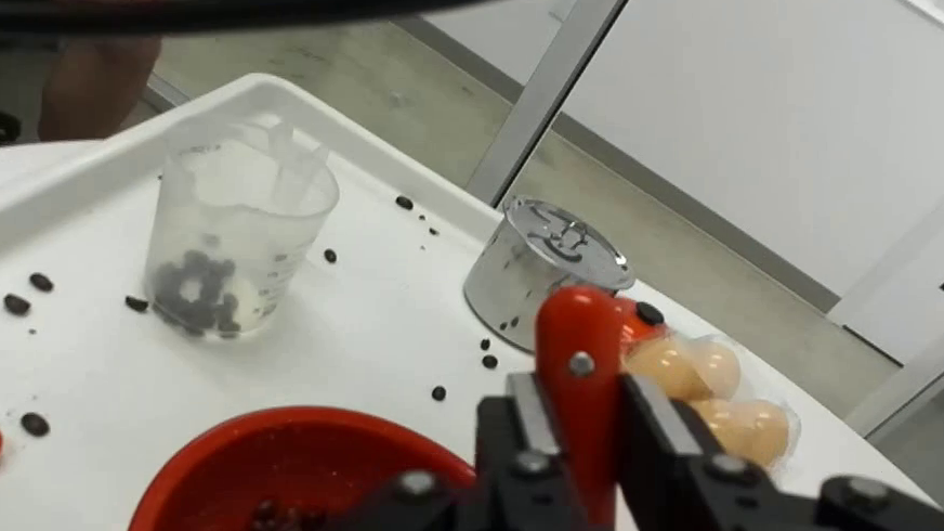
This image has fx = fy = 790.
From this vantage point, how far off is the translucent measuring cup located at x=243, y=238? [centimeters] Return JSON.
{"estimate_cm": 34.9}
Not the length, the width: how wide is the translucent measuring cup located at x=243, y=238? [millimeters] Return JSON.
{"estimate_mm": 70}
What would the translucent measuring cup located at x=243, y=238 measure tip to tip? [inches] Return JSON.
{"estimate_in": 4.7}
